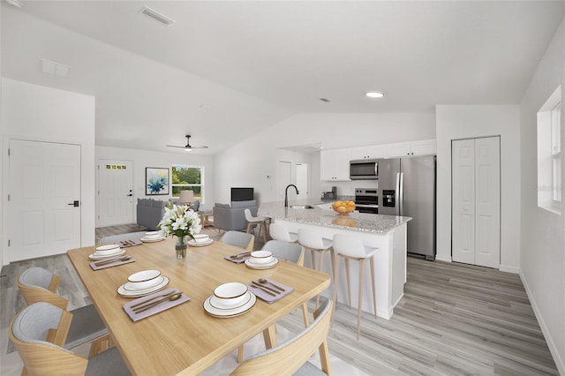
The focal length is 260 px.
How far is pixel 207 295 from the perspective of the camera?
50.9 inches

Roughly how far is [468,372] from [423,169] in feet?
10.8

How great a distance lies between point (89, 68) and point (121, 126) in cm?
265

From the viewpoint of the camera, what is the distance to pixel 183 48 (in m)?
3.06

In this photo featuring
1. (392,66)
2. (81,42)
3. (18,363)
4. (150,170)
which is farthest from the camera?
(150,170)

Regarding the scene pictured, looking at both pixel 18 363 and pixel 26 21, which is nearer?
pixel 18 363

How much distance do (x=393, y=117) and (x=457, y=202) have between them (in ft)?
6.82

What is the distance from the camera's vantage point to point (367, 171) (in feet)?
17.3

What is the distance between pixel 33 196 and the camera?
427cm

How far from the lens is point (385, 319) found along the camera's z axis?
2492mm

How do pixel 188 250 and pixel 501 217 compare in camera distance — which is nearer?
pixel 188 250

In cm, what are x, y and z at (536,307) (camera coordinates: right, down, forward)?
(251, 118, 253)

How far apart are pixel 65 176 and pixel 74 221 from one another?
0.80 m

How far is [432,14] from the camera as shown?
5.72 feet

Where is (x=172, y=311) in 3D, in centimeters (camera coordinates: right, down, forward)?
(-49, 54, 113)

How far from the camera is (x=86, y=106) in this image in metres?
4.68

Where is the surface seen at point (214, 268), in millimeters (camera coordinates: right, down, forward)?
(-442, 528, 1676)

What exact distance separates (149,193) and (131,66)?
5.33m

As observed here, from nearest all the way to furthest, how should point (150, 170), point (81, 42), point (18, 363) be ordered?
point (18, 363), point (81, 42), point (150, 170)

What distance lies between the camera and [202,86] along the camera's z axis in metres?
5.20

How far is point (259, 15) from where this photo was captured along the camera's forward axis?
2086 millimetres

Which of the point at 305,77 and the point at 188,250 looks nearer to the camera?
the point at 188,250

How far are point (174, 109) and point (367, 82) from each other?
14.7 feet
